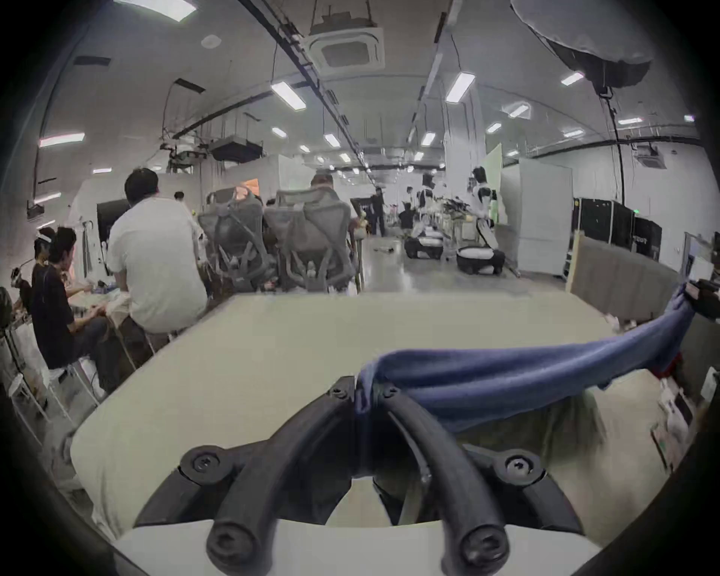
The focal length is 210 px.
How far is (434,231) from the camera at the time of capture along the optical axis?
4008mm

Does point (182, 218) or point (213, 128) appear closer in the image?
point (182, 218)

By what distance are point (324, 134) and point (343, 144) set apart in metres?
0.845

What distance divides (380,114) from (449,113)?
2.512m

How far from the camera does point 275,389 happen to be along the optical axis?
45.8 cm

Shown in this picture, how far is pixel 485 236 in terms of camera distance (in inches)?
104.86

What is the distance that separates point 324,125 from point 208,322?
23.863 ft

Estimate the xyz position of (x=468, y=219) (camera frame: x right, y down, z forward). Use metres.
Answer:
(1.710, -1.102, 3.012)

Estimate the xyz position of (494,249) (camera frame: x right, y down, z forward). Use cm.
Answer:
(192.3, -56.9, 265.5)

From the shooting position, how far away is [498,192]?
2.854 meters

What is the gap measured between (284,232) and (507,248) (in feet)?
10.905

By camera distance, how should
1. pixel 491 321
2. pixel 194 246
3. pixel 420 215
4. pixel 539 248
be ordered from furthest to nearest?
pixel 420 215, pixel 539 248, pixel 194 246, pixel 491 321

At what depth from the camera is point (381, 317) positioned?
2.590ft

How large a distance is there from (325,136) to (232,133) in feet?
10.192

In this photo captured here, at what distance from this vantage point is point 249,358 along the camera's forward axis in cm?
56.9

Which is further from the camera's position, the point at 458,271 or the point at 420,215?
the point at 420,215

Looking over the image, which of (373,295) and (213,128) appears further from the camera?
(213,128)

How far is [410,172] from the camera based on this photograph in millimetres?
6664

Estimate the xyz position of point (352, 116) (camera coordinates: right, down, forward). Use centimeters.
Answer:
(-27.2, -588.0, 574.1)

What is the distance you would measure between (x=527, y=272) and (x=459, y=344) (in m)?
3.021

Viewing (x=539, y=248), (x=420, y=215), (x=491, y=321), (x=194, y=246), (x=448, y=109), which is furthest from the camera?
(x=448, y=109)

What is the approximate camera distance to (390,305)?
0.887m

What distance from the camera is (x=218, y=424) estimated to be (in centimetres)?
33.6
